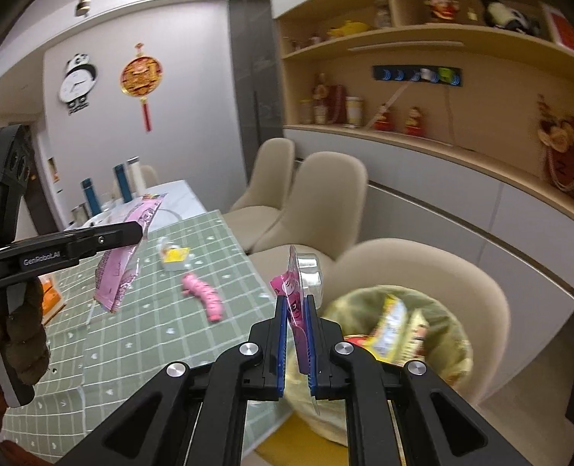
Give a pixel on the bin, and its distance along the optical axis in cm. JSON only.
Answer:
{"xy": [457, 324], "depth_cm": 26.7}

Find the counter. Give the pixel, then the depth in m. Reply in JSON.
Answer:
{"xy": [140, 331], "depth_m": 0.376}

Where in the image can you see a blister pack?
(306,278)

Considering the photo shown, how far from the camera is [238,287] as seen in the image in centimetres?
47.4

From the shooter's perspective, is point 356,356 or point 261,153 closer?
point 356,356

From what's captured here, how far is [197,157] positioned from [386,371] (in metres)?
2.281

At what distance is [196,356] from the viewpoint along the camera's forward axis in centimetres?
33.4

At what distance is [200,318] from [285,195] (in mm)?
1047

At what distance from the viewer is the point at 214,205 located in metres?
2.319

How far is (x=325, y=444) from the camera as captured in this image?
0.214 meters

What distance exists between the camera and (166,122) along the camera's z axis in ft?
5.690

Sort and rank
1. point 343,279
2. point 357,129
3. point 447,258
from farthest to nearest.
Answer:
point 357,129 > point 343,279 > point 447,258

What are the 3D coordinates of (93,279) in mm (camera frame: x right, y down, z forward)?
(-578, 128, 516)

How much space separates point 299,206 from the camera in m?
1.105

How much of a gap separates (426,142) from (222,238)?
0.844m

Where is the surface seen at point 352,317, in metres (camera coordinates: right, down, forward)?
(0.098, 0.126, 0.328)

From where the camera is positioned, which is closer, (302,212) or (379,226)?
(379,226)

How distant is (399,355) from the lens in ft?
0.854

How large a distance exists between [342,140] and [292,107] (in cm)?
53.5

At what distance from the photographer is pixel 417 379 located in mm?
52
